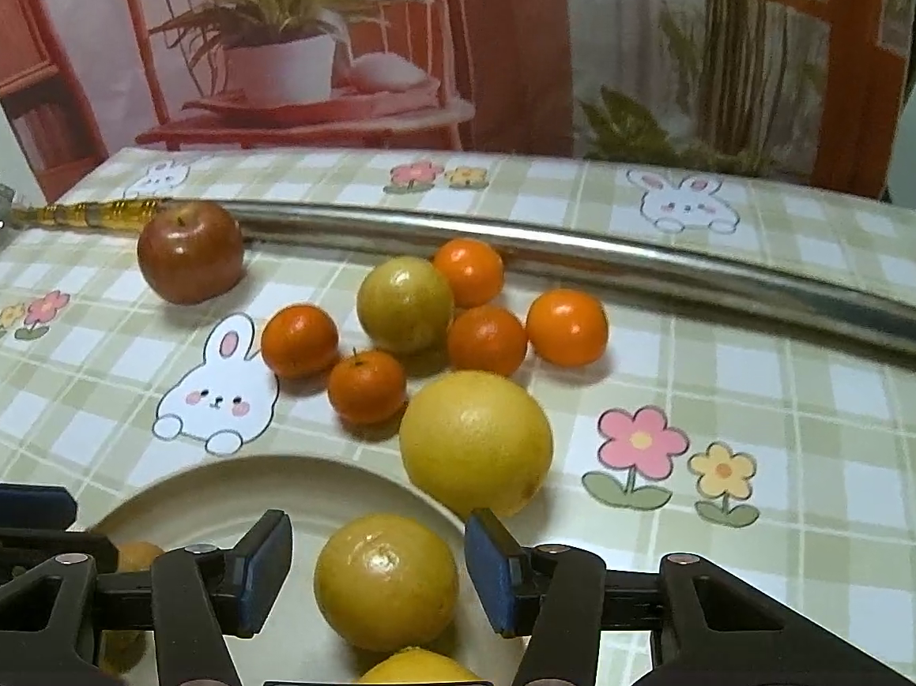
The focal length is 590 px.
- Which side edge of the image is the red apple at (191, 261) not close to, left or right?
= right
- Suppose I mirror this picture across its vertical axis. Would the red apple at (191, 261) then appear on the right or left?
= right
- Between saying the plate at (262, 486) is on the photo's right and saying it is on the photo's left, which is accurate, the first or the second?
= the second
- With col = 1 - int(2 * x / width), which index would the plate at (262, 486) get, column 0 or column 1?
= column 1
